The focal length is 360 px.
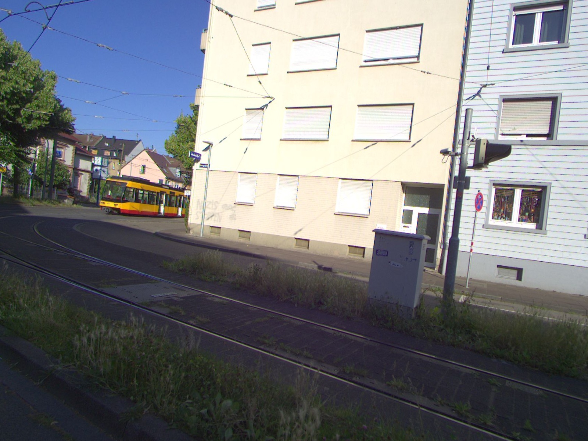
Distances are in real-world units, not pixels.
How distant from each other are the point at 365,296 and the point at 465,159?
281 cm

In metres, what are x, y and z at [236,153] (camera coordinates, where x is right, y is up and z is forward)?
(-2.76, 3.15, 17.96)

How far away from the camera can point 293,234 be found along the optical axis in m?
16.3

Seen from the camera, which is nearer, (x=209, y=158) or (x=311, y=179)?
(x=311, y=179)

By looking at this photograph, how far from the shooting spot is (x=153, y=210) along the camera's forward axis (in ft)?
119

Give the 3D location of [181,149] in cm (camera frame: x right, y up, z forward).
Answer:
(-1155, 708, 3836)

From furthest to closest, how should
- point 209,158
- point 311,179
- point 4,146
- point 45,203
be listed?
1. point 45,203
2. point 4,146
3. point 209,158
4. point 311,179

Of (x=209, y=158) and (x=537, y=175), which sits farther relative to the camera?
(x=209, y=158)

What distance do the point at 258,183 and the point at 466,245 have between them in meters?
9.41

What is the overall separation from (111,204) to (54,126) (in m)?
7.55

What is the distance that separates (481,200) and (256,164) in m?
10.1

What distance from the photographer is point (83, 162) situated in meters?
58.7

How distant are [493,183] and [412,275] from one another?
8784 mm

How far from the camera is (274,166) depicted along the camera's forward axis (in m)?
16.9

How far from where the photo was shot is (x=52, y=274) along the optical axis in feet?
22.7

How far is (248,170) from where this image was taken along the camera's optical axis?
57.5 feet

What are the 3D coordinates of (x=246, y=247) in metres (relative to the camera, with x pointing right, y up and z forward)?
(-2.03, -1.11, 15.73)

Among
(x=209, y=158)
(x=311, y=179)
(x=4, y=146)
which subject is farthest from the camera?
(x=4, y=146)

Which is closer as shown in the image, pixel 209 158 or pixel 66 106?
pixel 209 158

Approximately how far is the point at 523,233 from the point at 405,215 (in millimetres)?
4283

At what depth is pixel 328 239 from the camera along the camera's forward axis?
1547 cm

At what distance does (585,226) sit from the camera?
11.2m

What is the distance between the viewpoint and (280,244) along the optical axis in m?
16.6
